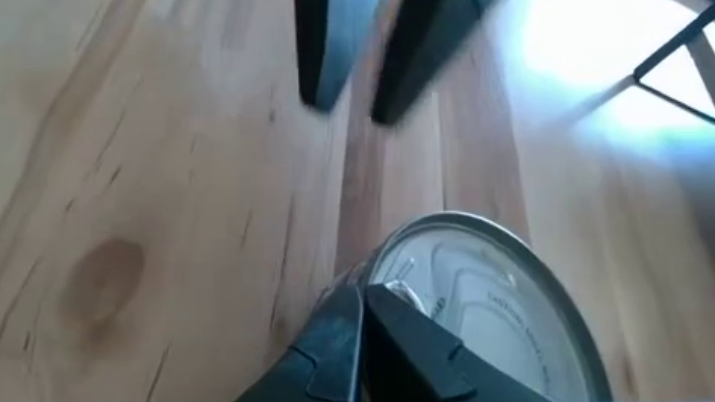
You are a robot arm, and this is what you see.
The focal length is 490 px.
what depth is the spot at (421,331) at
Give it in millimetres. about 82 mm
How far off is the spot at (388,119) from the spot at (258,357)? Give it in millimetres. about 74 mm
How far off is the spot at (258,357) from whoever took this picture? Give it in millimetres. about 135 mm
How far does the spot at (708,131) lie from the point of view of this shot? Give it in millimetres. about 358 mm
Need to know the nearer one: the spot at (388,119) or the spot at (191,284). the spot at (388,119)
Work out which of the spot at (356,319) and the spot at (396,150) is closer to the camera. the spot at (356,319)
